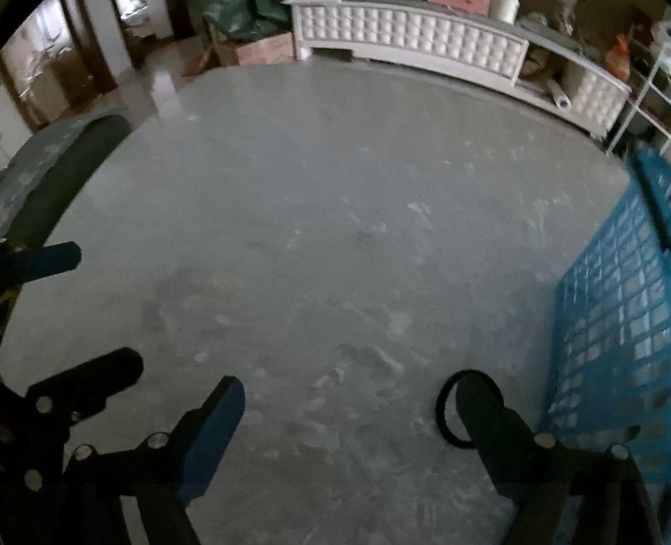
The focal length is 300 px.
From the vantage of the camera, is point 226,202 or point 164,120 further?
point 164,120

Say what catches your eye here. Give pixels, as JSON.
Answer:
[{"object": "small black elastic ring", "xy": [446, 418]}, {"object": "blue plastic lattice basket", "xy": [630, 316]}]

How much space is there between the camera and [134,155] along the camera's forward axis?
0.30 meters

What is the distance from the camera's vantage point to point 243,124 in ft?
0.98

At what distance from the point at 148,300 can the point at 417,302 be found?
0.20 m

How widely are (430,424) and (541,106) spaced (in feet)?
5.24

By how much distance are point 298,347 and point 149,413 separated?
0.12 m

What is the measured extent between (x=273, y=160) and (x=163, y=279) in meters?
0.14

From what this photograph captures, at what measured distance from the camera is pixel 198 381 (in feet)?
0.55

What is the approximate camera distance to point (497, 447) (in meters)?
0.07

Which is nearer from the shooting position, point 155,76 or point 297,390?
point 297,390

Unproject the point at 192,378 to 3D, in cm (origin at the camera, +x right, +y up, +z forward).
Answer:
(-9.3, -6.7, 16.8)

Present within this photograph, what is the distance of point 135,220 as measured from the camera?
0.787 feet

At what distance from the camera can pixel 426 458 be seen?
138 mm

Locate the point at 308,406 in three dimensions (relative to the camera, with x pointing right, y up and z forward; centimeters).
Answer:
(-1.6, -7.6, 15.8)

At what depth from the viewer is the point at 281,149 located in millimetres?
269

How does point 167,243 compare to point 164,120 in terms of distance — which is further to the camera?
point 164,120

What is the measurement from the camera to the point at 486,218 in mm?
218
